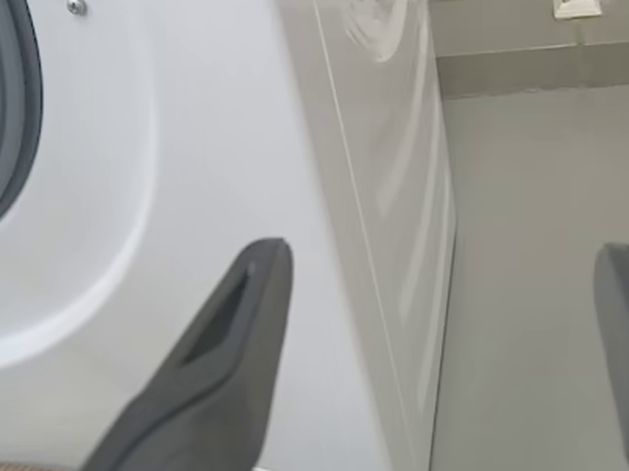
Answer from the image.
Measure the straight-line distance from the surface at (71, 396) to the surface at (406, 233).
roughly 23.7 centimeters
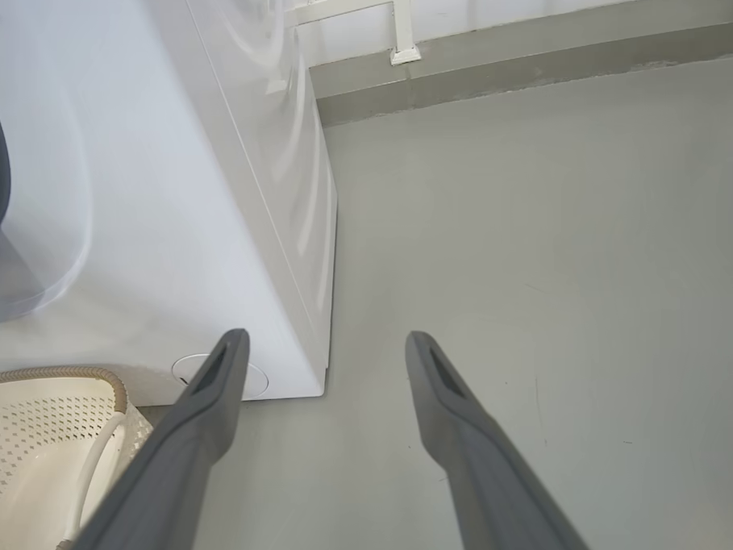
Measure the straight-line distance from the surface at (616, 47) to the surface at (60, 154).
roughly 94.8 centimeters
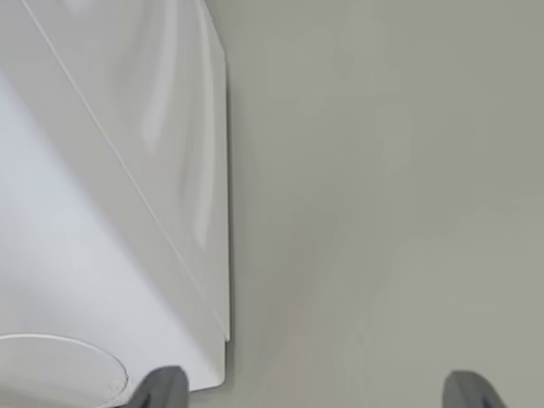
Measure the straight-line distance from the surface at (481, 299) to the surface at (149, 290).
roughly 22.3 centimeters
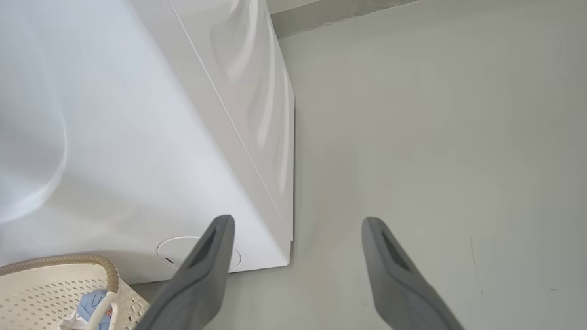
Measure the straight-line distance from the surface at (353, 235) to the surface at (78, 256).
roughly 35.1 centimeters
